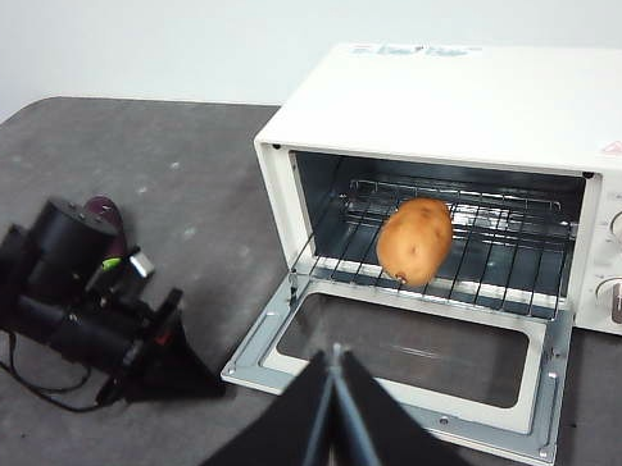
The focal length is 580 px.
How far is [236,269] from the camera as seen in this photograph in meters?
0.704

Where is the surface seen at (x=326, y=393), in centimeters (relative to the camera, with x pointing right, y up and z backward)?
(0.3, -3.0, -10.5)

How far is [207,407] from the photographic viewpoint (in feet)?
1.833

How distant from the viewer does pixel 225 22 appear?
944 mm

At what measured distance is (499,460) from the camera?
0.468 m

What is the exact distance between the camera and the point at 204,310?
0.659 metres

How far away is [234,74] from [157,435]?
2.141 feet

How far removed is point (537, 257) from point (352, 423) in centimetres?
53.6

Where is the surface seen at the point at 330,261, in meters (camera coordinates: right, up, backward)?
(0.021, -0.031, -0.617)

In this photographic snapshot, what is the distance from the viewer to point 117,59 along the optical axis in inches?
42.07

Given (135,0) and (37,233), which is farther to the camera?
(135,0)

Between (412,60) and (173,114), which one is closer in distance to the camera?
(412,60)

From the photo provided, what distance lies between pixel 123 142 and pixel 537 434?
80.1 centimetres

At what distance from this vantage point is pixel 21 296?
47.2 cm

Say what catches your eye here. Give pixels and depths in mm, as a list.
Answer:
- oven [494,100]: 512 mm
- potato [414,240]: 499 mm

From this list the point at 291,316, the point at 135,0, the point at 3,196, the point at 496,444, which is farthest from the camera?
the point at 135,0

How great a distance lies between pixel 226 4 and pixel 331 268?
0.521 m

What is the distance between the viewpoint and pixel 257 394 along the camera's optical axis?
1.838 feet
